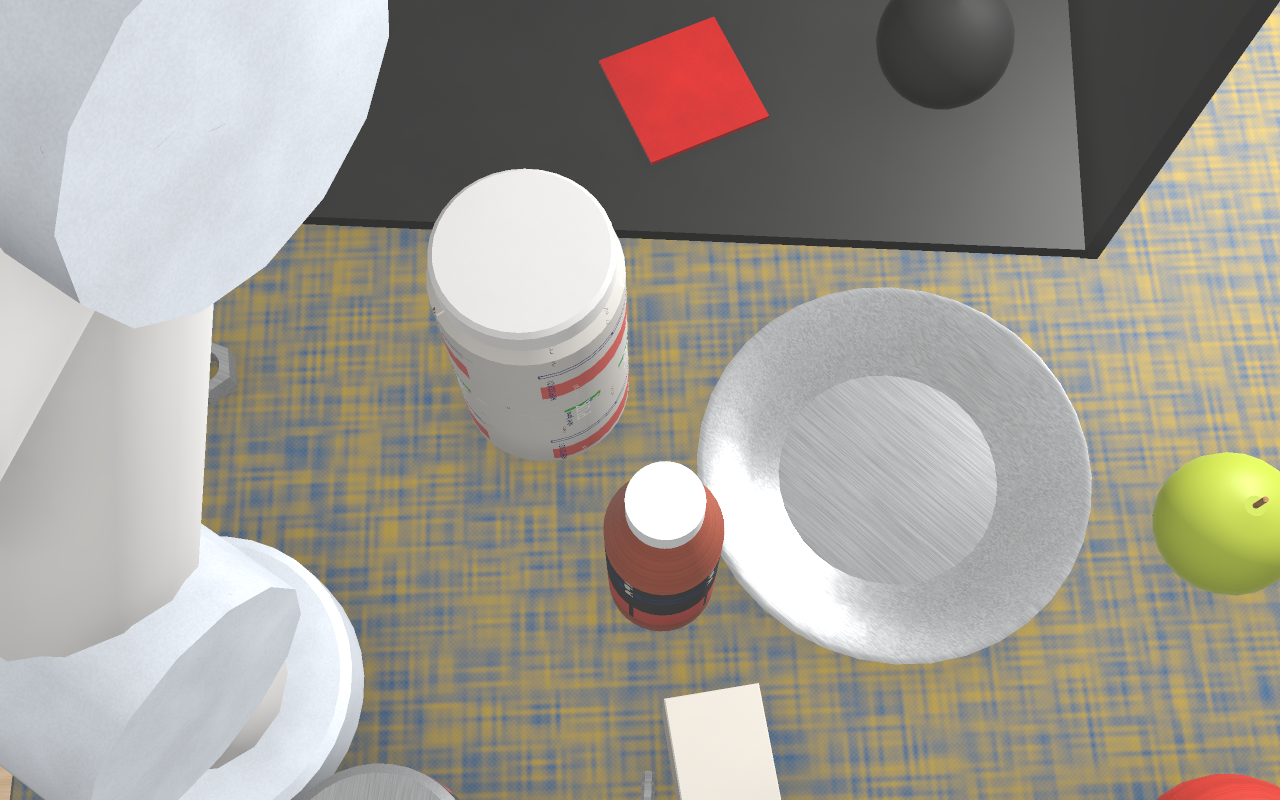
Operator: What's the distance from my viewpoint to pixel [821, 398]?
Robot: 65.1 centimetres
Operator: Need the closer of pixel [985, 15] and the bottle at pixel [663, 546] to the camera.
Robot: the bottle at pixel [663, 546]
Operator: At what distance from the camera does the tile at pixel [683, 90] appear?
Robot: 70.1 centimetres
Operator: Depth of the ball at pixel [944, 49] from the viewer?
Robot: 64.5 centimetres
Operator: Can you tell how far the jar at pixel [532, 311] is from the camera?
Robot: 51.0 centimetres
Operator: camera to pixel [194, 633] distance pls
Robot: 41.0 centimetres
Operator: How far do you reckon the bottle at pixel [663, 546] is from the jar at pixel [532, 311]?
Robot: 10.0 centimetres
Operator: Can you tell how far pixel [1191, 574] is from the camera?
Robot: 59.3 centimetres
